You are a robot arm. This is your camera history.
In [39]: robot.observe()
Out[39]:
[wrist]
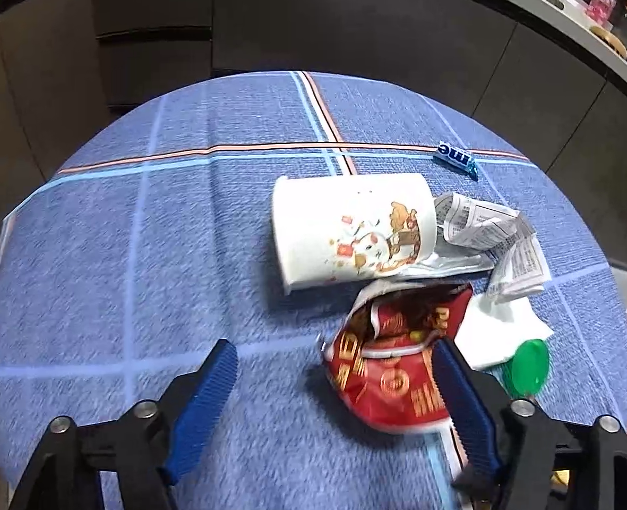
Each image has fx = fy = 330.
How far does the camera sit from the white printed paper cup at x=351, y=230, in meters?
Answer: around 0.150 metres
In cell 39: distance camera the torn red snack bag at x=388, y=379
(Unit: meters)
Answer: around 0.145 metres
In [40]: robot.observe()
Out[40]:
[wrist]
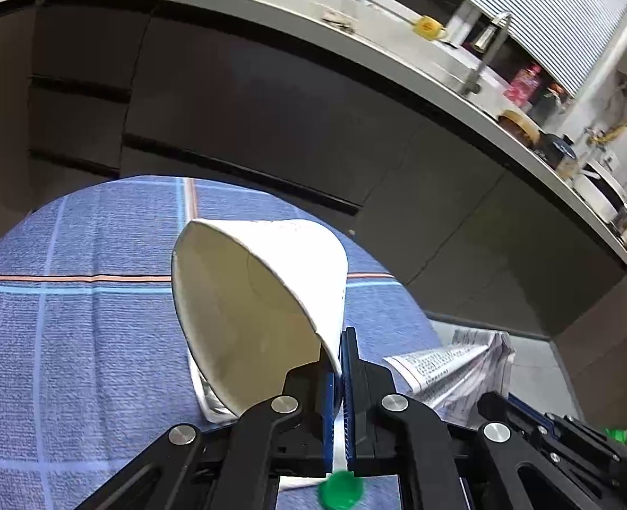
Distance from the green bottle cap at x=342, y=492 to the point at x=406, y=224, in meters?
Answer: around 0.821 metres
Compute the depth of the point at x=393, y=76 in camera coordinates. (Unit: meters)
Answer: around 0.626 metres
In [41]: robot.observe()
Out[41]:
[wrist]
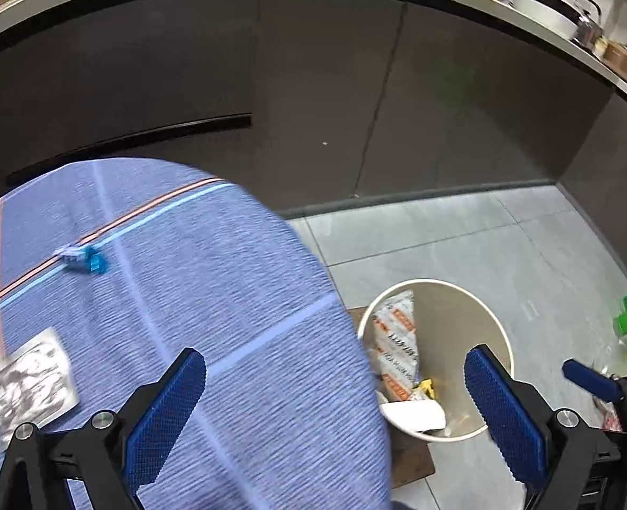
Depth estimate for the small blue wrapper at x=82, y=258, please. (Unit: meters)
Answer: around 0.213 metres
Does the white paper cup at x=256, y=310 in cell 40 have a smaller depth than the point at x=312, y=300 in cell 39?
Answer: yes
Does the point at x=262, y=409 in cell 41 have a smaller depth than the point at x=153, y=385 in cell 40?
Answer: yes
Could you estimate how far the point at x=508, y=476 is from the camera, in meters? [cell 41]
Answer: around 0.591 metres
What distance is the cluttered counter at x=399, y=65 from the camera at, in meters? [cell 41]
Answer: around 0.694 metres
